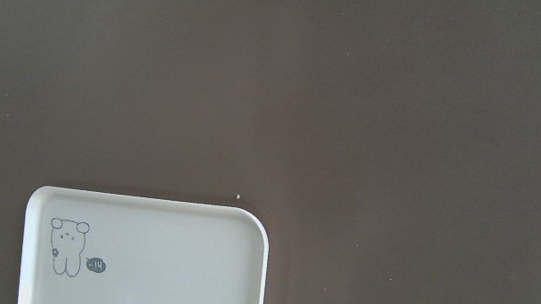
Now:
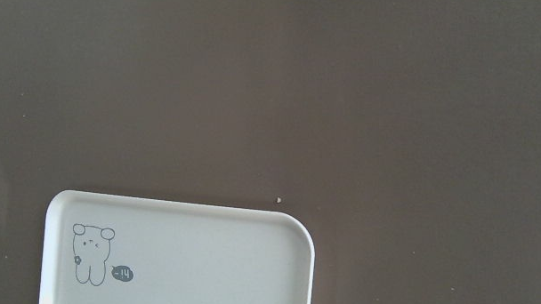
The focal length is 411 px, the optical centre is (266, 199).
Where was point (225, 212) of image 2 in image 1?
[189, 208]
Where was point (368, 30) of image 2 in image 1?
[319, 39]
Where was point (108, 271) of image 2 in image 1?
[82, 263]
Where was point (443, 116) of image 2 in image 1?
[384, 119]
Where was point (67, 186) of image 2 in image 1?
[46, 182]
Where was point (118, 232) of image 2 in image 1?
[92, 226]
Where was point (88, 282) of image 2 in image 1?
[64, 273]
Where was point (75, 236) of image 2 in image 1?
[53, 229]
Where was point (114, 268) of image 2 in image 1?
[88, 259]
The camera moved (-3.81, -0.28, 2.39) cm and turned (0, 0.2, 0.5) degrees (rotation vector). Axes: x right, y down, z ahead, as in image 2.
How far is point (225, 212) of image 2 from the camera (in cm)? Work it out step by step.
Same point in image 1: (189, 208)
Lens distortion: small
With the camera's turn undone = (189, 208) rotated by (0, -0.2, -0.5) degrees = (188, 209)
Parallax in x = 188 − 225 = -37 px
Pixels from centre = 188 − 266 = -78 px
Depth = (focal length × move right − pixels from centre × move ahead) ÷ parallax = (411 × (-3.81) − (-78) × 2.39) ÷ (-37) = (-1565.91 − (-186.42)) ÷ (-37) = -1379.49 ÷ (-37) = 37.3 cm
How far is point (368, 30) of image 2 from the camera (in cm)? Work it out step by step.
Same point in image 1: (319, 39)
Lens distortion: small
With the camera's turn undone = (319, 39) rotated by (0, -0.2, -0.5) degrees = (316, 39)
Parallax in x = 316 − 368 = -52 px
Pixels from centre = 316 − 266 = 50 px
Depth = (focal length × move right − pixels from centre × move ahead) ÷ parallax = (411 × (-3.81) − 50 × 2.39) ÷ (-52) = (-1565.91 − 119.5) ÷ (-52) = -1685.41 ÷ (-52) = 32.4 cm
